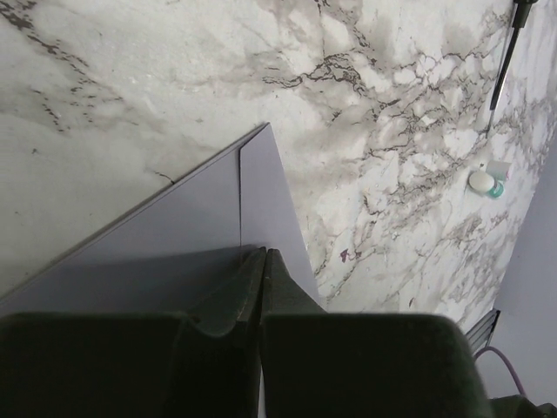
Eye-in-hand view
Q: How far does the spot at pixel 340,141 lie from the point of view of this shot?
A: 17.1 centimetres.
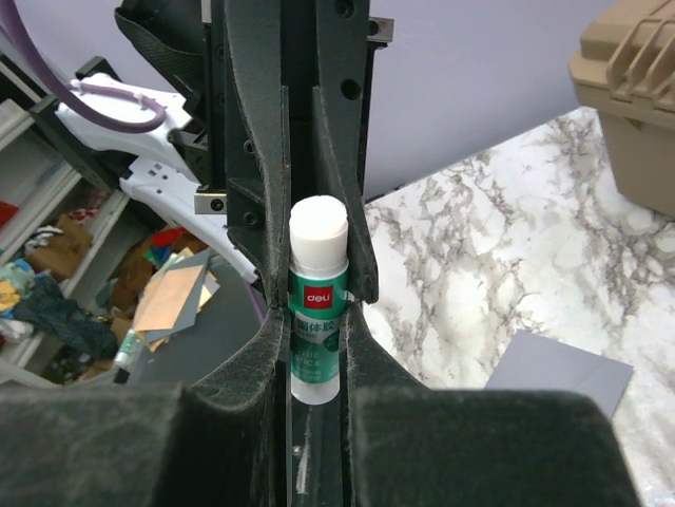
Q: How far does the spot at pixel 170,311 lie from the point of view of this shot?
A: 84.4 centimetres.
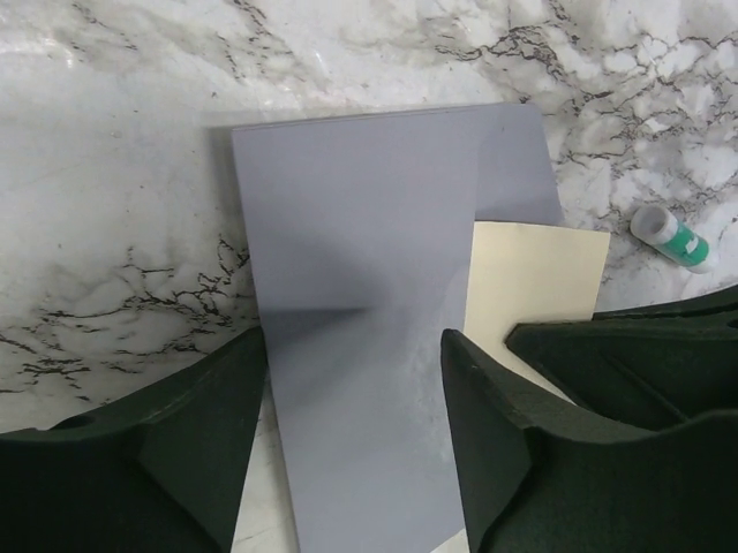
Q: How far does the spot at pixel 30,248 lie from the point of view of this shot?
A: 11.2 centimetres.
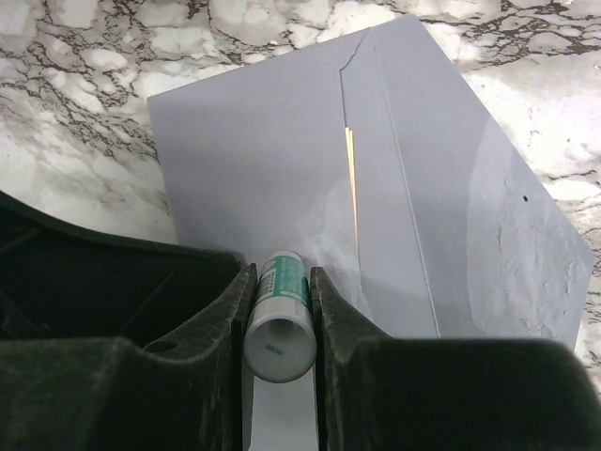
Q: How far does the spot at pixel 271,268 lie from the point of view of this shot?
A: 13.7 centimetres.
